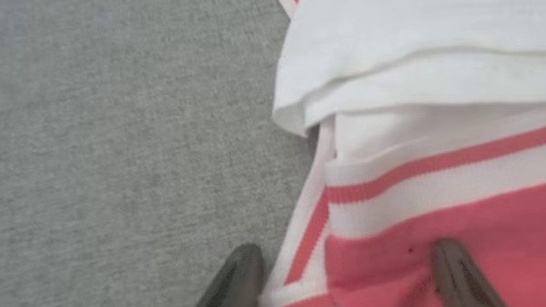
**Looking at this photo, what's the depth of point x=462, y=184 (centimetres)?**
9.3 centimetres

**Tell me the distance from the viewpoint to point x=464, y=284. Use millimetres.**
81 millimetres

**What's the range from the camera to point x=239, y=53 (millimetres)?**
137 millimetres

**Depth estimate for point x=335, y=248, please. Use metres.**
0.093 metres

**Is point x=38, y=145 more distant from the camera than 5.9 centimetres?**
yes

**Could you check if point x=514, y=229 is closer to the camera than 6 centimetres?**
no

